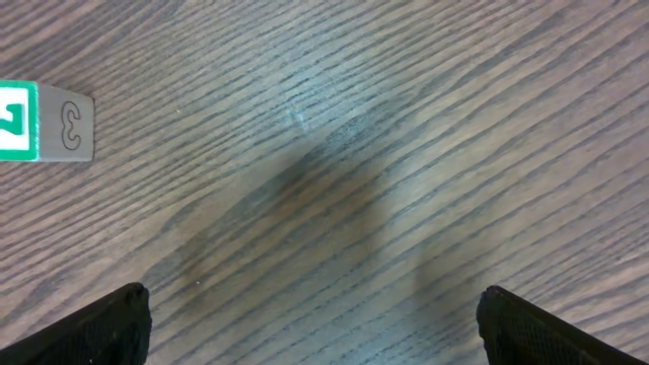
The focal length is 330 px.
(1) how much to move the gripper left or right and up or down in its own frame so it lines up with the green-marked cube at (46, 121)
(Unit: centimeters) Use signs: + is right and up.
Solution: -10.6, 4.0
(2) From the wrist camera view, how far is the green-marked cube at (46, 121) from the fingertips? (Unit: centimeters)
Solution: 12.4
